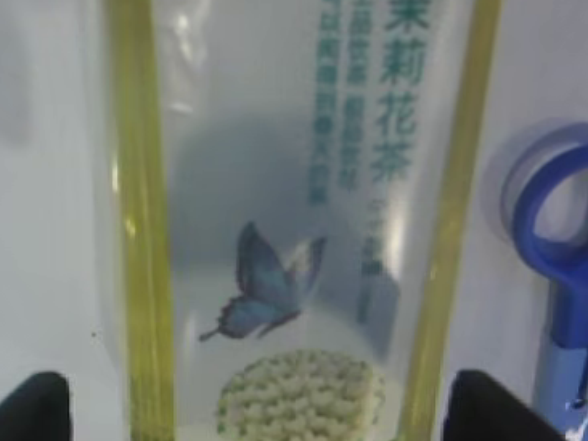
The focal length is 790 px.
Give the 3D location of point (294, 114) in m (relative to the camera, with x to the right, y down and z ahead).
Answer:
(0.000, -0.014, 0.107)

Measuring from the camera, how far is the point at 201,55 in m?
0.104

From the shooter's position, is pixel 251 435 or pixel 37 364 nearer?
pixel 251 435

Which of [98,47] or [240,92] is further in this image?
[98,47]

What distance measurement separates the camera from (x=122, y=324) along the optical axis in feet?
0.620

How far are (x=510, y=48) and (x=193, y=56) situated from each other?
93 millimetres

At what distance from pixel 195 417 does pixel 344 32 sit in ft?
0.220

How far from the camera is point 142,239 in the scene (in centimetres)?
12.1

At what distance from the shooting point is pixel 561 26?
0.570 feet

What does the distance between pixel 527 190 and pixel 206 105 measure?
0.104 meters

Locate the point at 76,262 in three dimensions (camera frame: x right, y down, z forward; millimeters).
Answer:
(-50, 10, 179)

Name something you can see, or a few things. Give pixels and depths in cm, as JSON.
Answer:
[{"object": "bottle", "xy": [293, 230], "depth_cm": 11.5}]

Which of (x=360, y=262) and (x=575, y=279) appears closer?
(x=360, y=262)

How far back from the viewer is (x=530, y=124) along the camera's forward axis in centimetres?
18.3

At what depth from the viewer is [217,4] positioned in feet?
0.332

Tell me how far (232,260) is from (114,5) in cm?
4.0

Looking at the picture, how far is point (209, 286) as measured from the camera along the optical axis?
0.119 meters

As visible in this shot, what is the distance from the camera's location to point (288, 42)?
4.06 inches
